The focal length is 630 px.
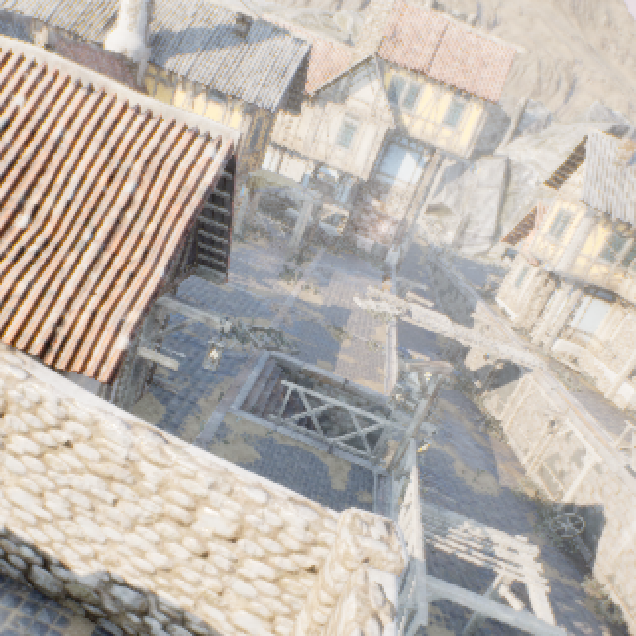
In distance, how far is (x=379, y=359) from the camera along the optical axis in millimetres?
22340

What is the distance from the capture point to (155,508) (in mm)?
7141

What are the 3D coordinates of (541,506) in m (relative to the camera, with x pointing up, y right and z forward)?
(-7.31, 8.56, 23.95)

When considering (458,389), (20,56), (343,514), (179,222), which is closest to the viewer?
(343,514)

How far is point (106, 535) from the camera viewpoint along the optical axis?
7.43 metres

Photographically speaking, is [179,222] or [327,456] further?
[327,456]

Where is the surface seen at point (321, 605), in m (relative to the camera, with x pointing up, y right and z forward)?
(-3.06, 0.04, 6.36)

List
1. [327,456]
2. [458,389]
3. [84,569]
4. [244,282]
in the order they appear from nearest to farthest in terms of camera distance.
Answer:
[84,569], [327,456], [244,282], [458,389]

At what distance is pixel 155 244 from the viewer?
348 inches

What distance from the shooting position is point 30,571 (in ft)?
25.8

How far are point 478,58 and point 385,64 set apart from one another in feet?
16.6

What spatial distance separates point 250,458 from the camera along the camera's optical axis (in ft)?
42.9

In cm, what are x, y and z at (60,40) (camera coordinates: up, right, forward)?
(838, -799, 2059)

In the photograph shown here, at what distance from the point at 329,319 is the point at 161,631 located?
57.4ft

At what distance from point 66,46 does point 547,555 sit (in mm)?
22645

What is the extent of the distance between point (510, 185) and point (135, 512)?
234 feet

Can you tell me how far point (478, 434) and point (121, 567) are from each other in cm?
2308

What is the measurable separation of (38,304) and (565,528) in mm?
20151

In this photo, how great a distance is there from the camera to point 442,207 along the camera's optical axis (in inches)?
2881

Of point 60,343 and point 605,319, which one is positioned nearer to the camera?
point 60,343

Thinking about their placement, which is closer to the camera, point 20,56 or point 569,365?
point 20,56

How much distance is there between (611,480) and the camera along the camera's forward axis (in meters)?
21.7

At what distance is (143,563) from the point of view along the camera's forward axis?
24.1 feet
